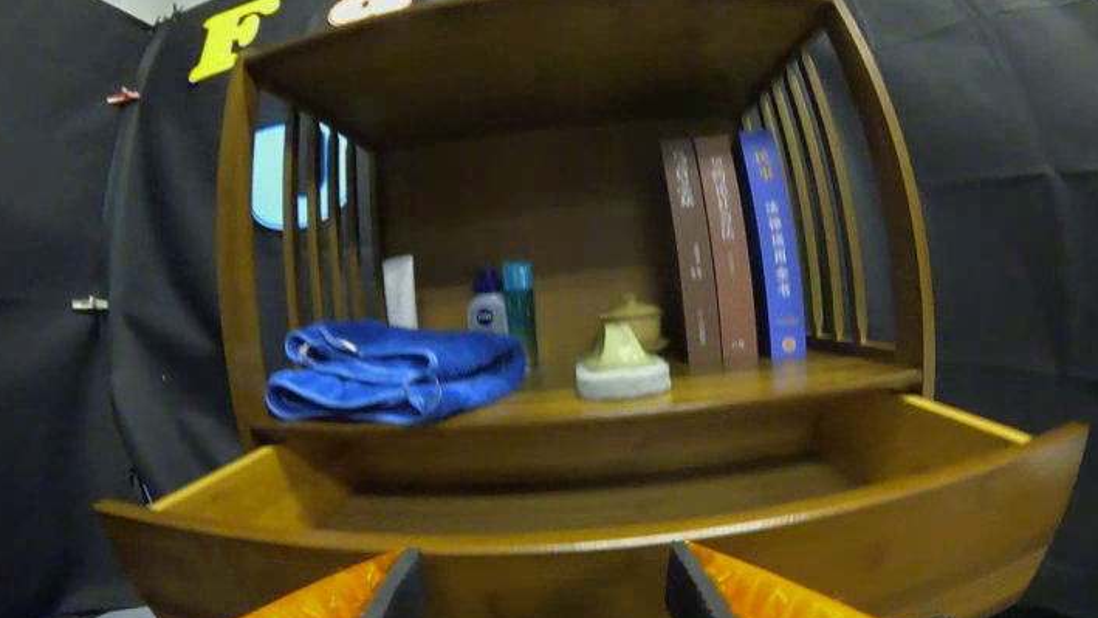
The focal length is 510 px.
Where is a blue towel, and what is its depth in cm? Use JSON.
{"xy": [400, 377], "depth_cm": 36.0}
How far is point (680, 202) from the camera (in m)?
0.492
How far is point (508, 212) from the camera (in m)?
0.670
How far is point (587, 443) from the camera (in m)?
0.465
